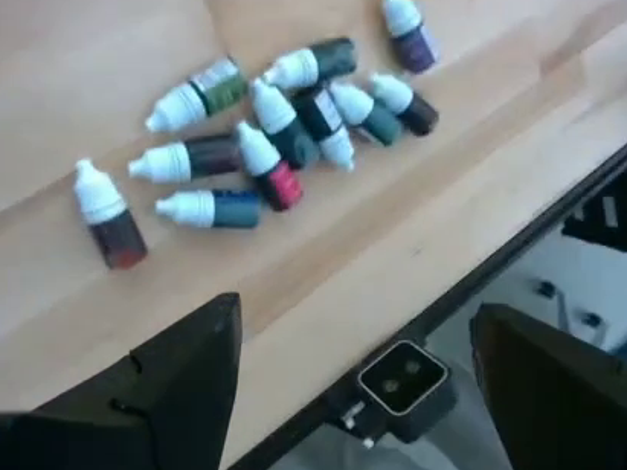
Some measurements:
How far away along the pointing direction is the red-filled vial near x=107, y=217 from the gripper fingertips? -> 10.0 centimeters
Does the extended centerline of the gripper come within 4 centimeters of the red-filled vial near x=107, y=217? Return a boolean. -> False
